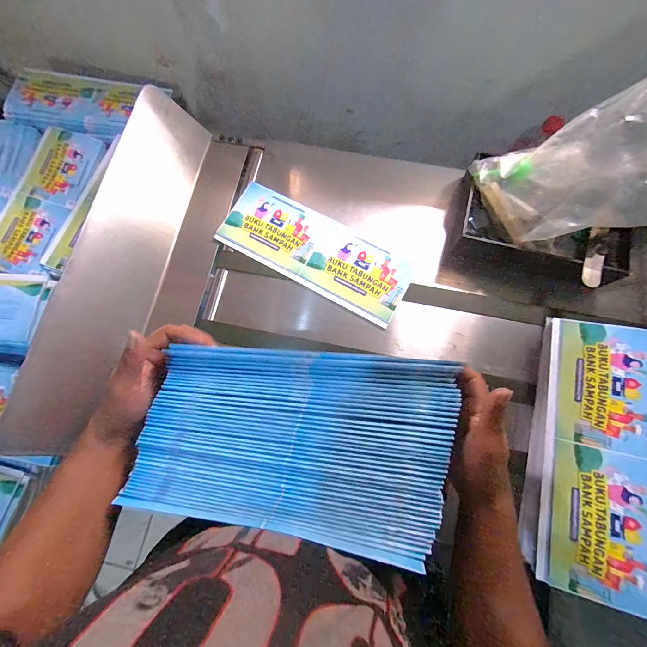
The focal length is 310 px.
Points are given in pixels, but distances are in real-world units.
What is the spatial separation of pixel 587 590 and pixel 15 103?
3.870 feet

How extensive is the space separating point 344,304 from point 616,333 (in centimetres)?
34.8

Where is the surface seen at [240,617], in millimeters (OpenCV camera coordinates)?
(-54, 193, 204)

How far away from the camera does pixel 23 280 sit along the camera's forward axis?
55.5cm

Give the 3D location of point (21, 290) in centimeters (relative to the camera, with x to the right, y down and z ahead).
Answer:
(-50.6, -5.5, 52.1)

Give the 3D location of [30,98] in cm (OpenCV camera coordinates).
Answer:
(-58.6, -44.9, 62.2)

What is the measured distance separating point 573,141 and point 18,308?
0.857 metres

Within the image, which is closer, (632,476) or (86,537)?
(86,537)

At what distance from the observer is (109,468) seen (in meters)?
0.314

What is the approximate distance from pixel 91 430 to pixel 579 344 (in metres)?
0.569

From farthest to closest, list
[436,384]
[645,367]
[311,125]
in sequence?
[311,125] → [645,367] → [436,384]

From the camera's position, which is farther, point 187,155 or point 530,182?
point 187,155

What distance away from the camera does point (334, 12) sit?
591 millimetres

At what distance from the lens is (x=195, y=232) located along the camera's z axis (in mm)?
520

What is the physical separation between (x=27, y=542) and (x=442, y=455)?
391 mm

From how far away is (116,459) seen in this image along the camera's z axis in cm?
31.7

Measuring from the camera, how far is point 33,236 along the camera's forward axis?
1.967 feet

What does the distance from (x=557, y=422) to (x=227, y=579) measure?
1.279 feet

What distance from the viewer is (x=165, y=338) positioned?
0.333 m

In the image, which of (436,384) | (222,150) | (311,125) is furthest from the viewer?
(311,125)

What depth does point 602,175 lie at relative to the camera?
0.383 m

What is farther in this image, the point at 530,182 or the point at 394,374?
the point at 530,182

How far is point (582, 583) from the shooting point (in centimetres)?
32.8
